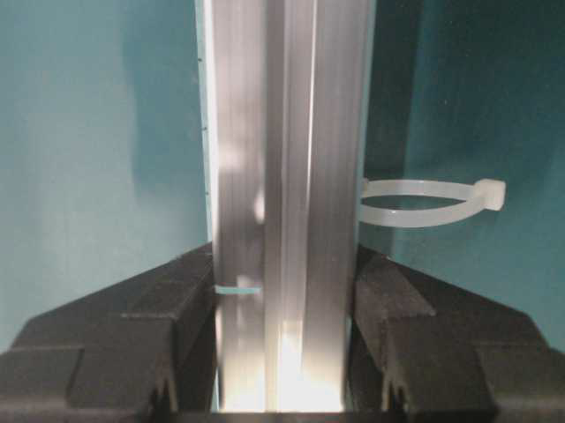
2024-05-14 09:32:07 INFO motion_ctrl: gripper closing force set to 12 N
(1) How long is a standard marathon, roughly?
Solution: About 42.2 km
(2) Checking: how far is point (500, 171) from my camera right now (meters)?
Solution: 0.174
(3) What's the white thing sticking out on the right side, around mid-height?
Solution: It looks like a looped plastic zip tie.
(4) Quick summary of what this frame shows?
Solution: A close-up of a shiny grooved metal bar running vertically between dark gripper fingers, with a looped white zip tie beside it against a teal surface.
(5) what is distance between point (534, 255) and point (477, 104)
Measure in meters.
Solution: 0.055
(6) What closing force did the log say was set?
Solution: The closing force was set to 12 N.
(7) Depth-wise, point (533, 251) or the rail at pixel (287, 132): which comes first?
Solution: rail at pixel (287, 132)
